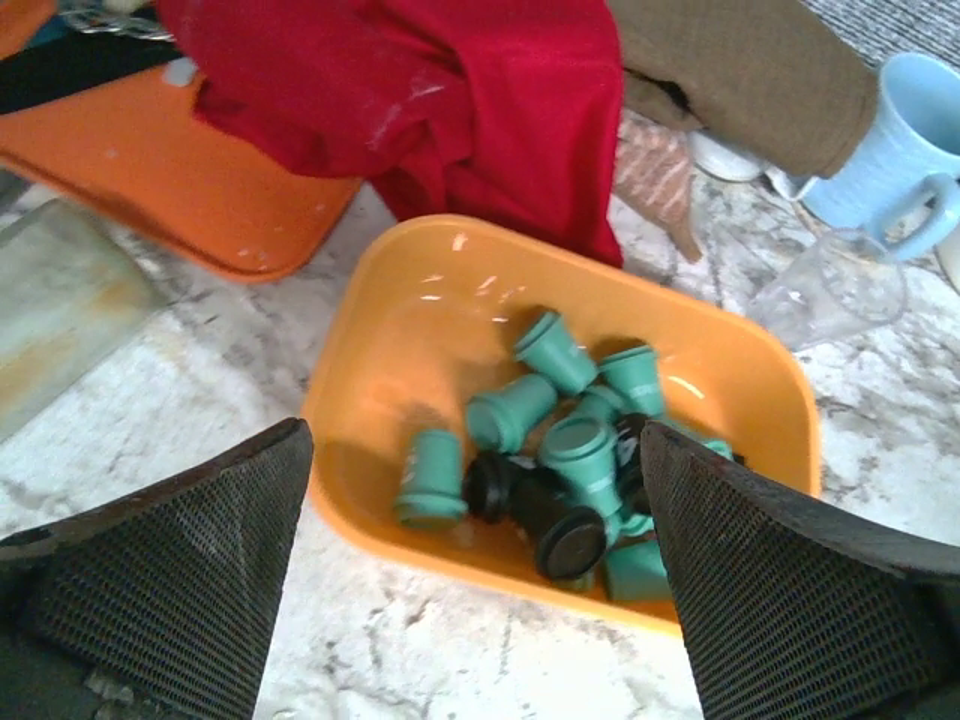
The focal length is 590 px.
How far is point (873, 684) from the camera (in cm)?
6.6
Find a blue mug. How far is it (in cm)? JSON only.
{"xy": [905, 164], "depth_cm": 37.7}
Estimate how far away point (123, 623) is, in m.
0.07
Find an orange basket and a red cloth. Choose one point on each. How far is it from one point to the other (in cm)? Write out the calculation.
Orange basket: at (122, 146), depth ≈ 32.2 cm
Red cloth: at (474, 108), depth ≈ 29.9 cm
Difference across the image ≈ 19.6 cm
Depth difference = 32.2 − 29.9 = 2.3 cm
Distance = √(difference across the image² + depth difference²) = √(19.6² + 2.3²) = 19.7 cm
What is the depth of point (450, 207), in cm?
34.7
